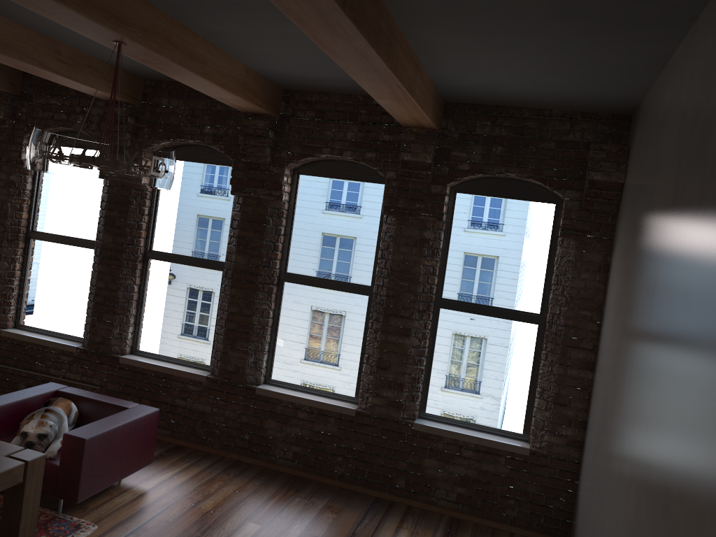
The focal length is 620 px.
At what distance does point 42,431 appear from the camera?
430cm

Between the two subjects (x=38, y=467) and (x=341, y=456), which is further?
(x=341, y=456)

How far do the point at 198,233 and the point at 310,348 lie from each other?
1584 mm

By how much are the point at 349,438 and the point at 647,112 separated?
3.49m

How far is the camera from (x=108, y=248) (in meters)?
6.11

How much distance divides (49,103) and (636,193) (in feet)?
18.2

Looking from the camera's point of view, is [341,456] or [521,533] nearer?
[521,533]

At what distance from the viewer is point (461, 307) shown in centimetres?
529

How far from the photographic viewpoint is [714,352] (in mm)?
1853

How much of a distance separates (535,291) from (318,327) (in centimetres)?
194

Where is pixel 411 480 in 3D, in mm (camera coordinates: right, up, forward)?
(450, -2021, 5213)

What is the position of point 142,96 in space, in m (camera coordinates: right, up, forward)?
(-2.08, 1.38, 5.99)

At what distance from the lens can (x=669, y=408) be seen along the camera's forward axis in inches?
90.4

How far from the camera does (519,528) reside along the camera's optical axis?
4966mm

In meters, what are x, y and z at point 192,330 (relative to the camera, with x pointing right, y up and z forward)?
(-1.61, -0.88, 6.02)

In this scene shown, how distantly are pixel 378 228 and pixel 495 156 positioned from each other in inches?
47.6

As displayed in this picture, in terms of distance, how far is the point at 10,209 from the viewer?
255 inches

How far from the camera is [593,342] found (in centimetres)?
484

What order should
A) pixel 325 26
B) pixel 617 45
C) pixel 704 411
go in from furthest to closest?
1. pixel 617 45
2. pixel 325 26
3. pixel 704 411

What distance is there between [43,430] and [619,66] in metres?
4.45

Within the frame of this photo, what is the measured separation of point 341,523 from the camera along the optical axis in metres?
4.72

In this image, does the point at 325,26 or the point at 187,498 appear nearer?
the point at 325,26

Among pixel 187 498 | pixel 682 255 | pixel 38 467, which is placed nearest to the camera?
pixel 682 255
